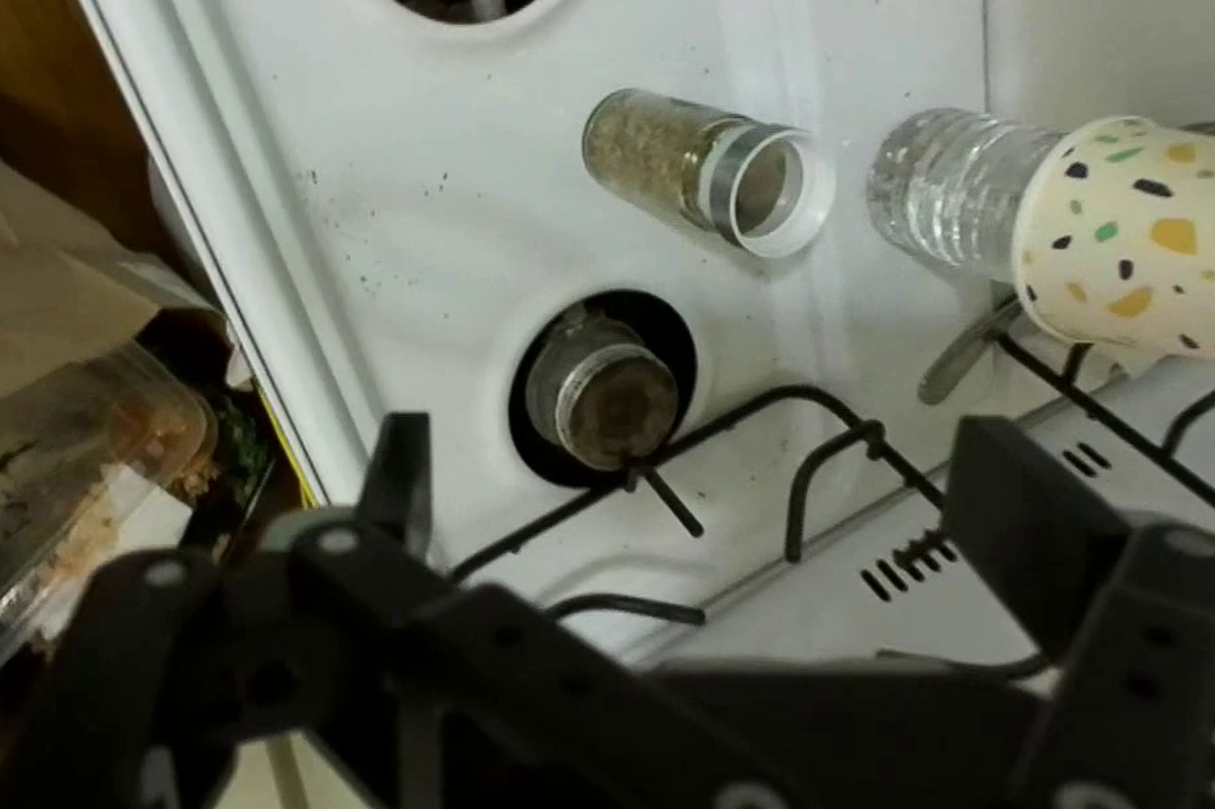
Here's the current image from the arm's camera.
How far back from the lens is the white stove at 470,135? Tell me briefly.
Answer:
Close to 38.2 cm.
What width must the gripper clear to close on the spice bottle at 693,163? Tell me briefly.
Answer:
It's about 4.3 cm across.
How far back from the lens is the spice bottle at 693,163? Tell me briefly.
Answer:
Estimated at 34.1 cm.
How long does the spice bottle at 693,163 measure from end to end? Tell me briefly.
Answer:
I'd guess 10.4 cm.
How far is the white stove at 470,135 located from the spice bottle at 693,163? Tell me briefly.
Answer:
Around 9.2 cm, point to point.
